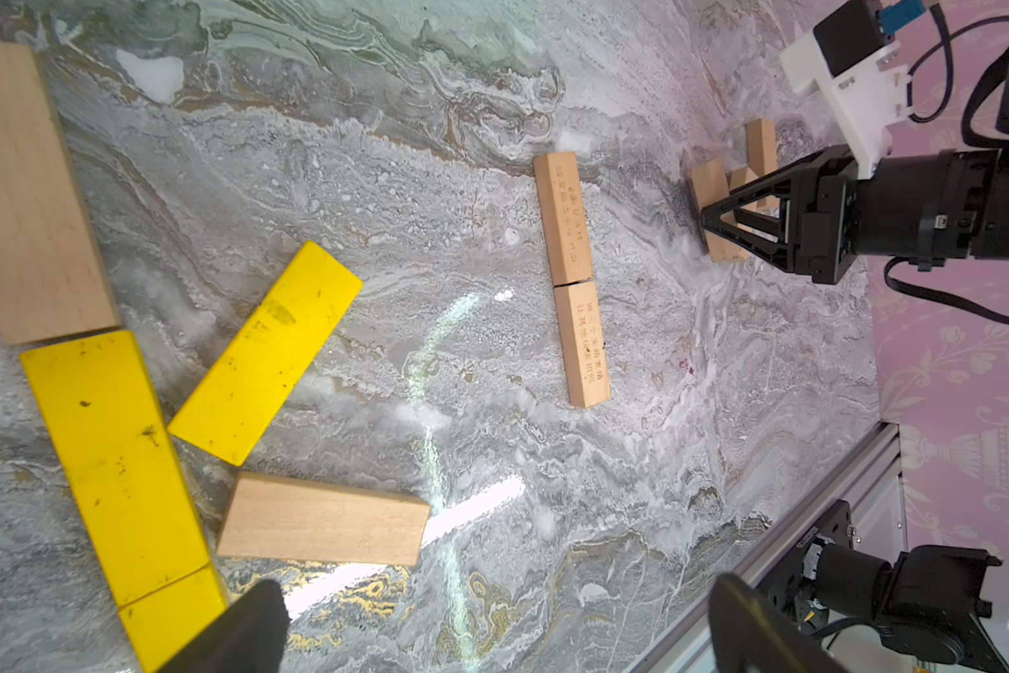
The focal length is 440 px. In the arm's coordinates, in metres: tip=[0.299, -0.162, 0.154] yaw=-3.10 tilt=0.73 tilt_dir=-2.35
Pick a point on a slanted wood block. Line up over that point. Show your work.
Slanted wood block: pixel (322, 518)
Spot straight below the gripper: (338, 461)
Offset right in the image ≈ -0.011 m
Offset up in the image ≈ -0.020 m
Image right, in the arm's axes = (cos(yaw), sin(yaw)) = (cos(-3.10), sin(-3.10)) = (-0.999, -0.042)
Image up, in the arm's axes = (-sin(yaw), cos(yaw)) = (0.042, -0.999)
Move = offset right * image right + offset up * image up = -0.011 * (-0.999, -0.042) + (-0.020) * (0.042, -0.999) = (0.010, 0.020) m
Target = tip + move = (0.299, -0.162) + (0.010, 0.020) = (0.309, -0.142) m
Distance to move = sqrt(0.010^2 + 0.020^2) = 0.022 m
Already lined up (within 0.02 m)? 0.022 >= 0.02, so no
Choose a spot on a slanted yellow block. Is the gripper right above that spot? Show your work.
Slanted yellow block: pixel (268, 351)
Spot straight below the gripper: (338, 461)
Offset right in the image ≈ -0.032 m
Offset up in the image ≈ 0.050 m
Image right, in the arm's axes = (cos(yaw), sin(yaw)) = (cos(-3.10), sin(-3.10)) = (-0.999, -0.042)
Image up, in the arm's axes = (-sin(yaw), cos(yaw)) = (0.042, -0.999)
Move = offset right * image right + offset up * image up = -0.032 * (-0.999, -0.042) + 0.050 * (0.042, -0.999) = (0.034, -0.049) m
Target = tip + move = (0.299, -0.162) + (0.034, -0.049) = (0.333, -0.211) m
Distance to move = sqrt(0.034^2 + (-0.049)^2) = 0.060 m
Lined up (within 0.02 m)? 0.060 >= 0.02, so no
